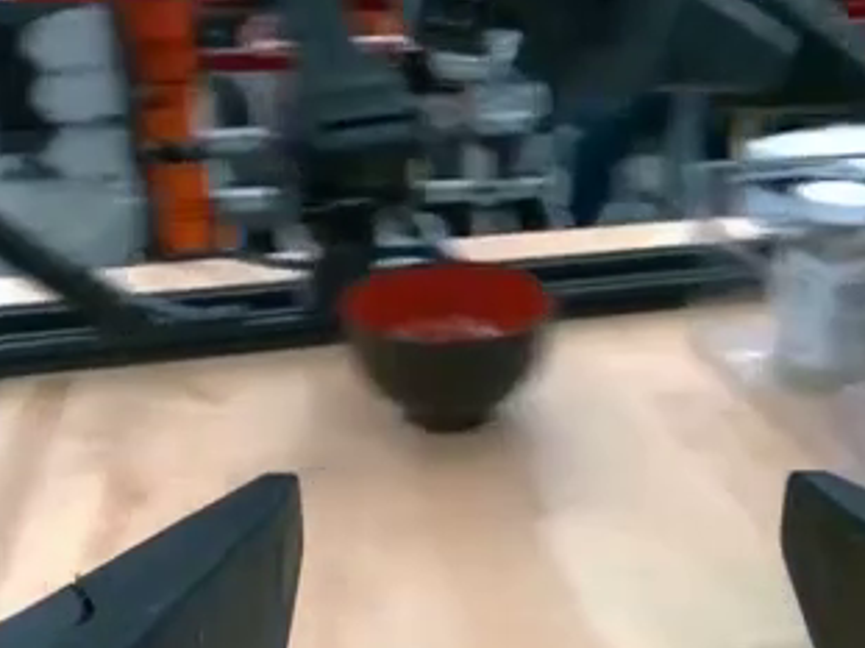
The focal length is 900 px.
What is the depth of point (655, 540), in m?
0.396
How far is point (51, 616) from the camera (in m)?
0.068
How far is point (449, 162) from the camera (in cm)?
235.6
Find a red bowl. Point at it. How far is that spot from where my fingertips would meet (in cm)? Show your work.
Where the fingertips would meet: pixel (541, 505), depth ≈ 10.9 cm
Red bowl: pixel (449, 346), depth ≈ 43.4 cm
Forward = object depth - fingertip depth = 43.4 - 10.9 = 32.5 cm
Right of the fingertips ≈ -1.3 cm
Down from the fingertips ≈ -2.1 cm
Distance = √(forward² + right² + down²) = √(32.5² + (-1.3)² + (-2.1)²) = 32.6 cm
